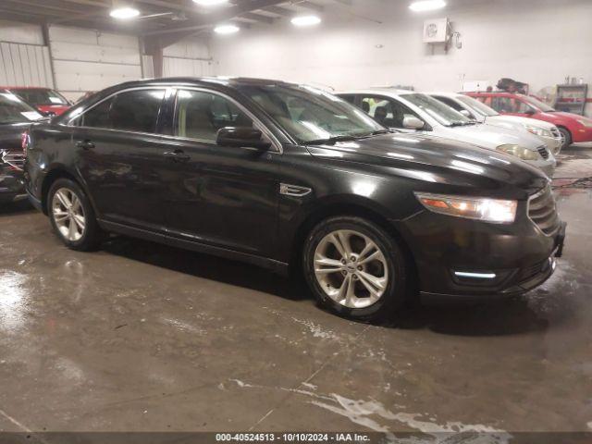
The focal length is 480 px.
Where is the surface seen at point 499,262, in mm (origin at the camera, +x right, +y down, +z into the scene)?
(1120, 221, 2627)

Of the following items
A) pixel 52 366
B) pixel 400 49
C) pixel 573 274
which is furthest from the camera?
pixel 400 49

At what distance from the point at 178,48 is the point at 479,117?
17.4 m

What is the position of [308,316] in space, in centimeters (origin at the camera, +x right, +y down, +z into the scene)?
(8, 61, 309)

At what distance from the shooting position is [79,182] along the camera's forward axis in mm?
4164

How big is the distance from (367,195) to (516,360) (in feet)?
3.95

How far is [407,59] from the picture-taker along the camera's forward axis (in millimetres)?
17766

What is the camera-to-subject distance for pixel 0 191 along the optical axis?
5434 mm

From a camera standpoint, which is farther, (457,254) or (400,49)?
(400,49)

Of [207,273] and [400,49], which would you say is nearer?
[207,273]

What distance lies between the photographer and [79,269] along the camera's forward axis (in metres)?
3.93

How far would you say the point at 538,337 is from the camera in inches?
111

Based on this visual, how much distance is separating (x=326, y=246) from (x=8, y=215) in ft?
15.0

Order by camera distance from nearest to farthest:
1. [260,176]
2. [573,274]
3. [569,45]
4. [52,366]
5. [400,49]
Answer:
[52,366], [260,176], [573,274], [569,45], [400,49]

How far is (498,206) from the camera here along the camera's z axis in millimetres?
2654

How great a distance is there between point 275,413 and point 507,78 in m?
15.9

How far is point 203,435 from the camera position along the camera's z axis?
6.66 feet

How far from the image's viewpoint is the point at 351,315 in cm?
301

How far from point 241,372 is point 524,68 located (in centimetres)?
1603

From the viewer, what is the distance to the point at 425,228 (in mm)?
2662

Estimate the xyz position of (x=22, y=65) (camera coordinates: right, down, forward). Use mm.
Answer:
(-9592, -5502, 16781)

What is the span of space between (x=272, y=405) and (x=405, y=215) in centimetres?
124

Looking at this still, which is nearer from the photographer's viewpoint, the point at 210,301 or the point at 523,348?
the point at 523,348
